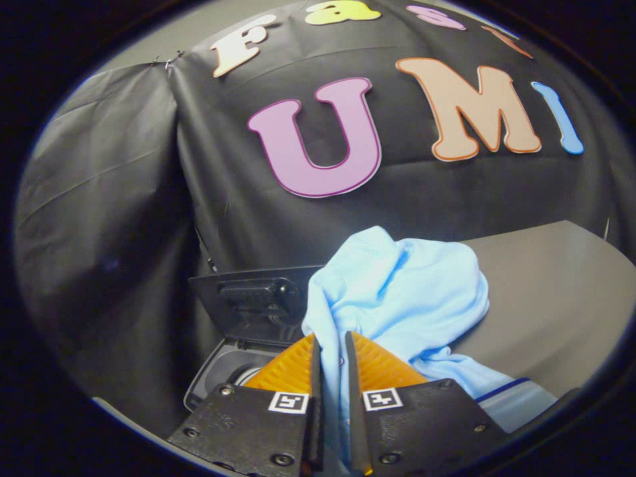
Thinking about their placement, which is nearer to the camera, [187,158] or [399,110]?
[399,110]

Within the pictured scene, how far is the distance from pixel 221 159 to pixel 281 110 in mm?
209

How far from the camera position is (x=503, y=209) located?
0.351 m

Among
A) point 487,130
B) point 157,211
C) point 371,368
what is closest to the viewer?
point 371,368

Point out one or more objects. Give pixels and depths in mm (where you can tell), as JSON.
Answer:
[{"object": "grey table", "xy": [556, 299]}, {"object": "washer", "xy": [218, 374], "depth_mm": 334}, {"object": "black booth wall", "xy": [106, 218]}, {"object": "cloth", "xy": [401, 292]}]

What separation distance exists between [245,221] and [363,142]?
360 millimetres

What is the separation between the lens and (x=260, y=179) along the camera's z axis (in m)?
0.494

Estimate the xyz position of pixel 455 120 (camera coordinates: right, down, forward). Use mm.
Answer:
(263, -276, 303)

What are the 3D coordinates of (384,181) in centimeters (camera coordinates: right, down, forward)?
(13.3, -13.3, 41.2)

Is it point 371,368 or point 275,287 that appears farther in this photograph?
point 275,287

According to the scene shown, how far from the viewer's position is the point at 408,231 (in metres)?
0.441

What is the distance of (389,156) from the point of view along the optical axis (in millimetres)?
386

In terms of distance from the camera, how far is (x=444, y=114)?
0.305 m

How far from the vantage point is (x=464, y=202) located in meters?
0.378

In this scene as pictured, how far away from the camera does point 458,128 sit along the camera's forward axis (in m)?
0.310

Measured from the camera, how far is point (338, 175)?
0.435m

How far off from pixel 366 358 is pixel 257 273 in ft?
0.859

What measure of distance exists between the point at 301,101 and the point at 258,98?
0.114 metres
